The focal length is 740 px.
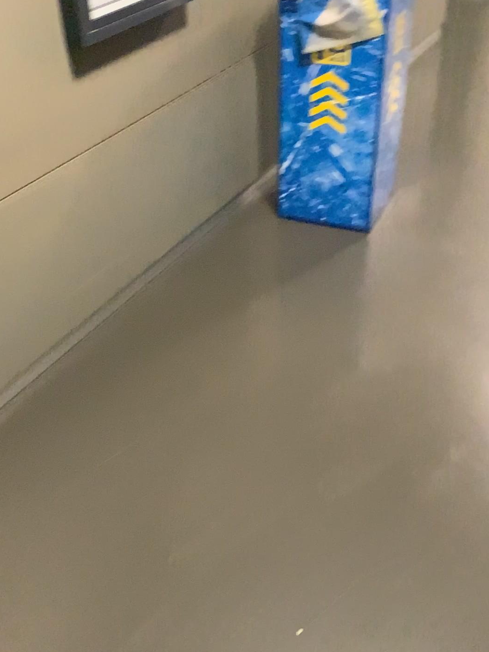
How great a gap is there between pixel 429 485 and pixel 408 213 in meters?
1.36

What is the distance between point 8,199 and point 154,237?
75 cm

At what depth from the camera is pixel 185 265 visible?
264cm

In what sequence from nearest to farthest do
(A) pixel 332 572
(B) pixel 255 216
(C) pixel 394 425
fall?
1. (A) pixel 332 572
2. (C) pixel 394 425
3. (B) pixel 255 216

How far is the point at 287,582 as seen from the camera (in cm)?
161

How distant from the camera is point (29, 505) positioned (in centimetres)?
178

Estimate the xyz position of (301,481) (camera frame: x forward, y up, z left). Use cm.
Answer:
(183, -38, -14)

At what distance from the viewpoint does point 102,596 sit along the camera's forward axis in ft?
5.20

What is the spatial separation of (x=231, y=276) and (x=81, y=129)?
2.55ft

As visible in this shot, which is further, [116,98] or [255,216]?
[255,216]

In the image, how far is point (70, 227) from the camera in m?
2.10

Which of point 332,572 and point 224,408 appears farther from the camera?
point 224,408

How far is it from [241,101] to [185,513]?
1668 mm

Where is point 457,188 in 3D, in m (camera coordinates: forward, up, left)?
(3.05, 0.56, -0.87)

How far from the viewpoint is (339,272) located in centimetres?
256

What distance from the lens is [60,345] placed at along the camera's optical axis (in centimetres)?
222

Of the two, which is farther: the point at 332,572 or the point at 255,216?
the point at 255,216

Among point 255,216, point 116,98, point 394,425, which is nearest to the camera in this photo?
point 394,425

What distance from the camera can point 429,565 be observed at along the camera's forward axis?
1640mm

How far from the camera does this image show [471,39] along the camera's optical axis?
4.75 meters

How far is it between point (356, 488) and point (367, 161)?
129 cm

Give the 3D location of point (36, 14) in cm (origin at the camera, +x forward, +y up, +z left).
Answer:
(174, 75, 50)

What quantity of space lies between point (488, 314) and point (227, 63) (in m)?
1.25
